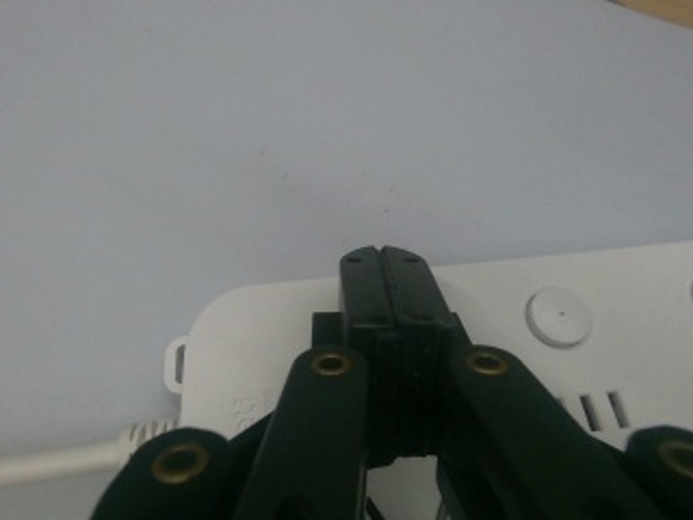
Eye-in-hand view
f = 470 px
Question: Which of these is closer to the viewer: the surface at (x=330, y=131) or the surface at (x=325, y=365)?
Answer: the surface at (x=325, y=365)

Question: How far is the surface at (x=605, y=193) from me, looking through this camera?
Answer: approx. 0.172 m

Question: Which is nearer to the camera, would you say: the surface at (x=234, y=92) or the surface at (x=590, y=304)?
Answer: the surface at (x=590, y=304)

Question: Depth estimate for the surface at (x=336, y=111), please.
Answer: approx. 0.184 m

Question: From this vantage point, how far off is the surface at (x=29, y=72)?
Answer: approx. 0.189 m

Question: The surface at (x=234, y=92) to the surface at (x=590, y=304), how far?
Answer: approx. 0.149 m

Question: Estimate the true distance between the surface at (x=29, y=72) and the surface at (x=336, y=111).
Answer: approx. 0.130 m

